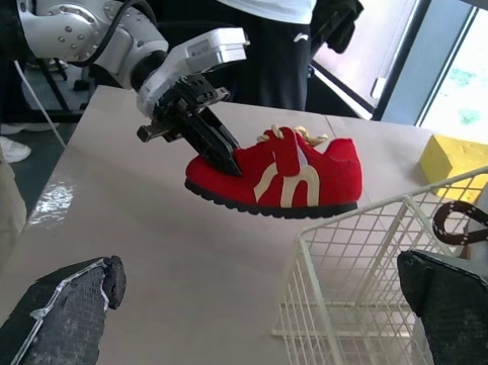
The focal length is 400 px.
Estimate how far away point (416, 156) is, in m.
0.601
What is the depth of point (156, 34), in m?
0.361
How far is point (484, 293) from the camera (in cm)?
7.1
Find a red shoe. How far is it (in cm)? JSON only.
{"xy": [290, 181], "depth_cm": 31.5}
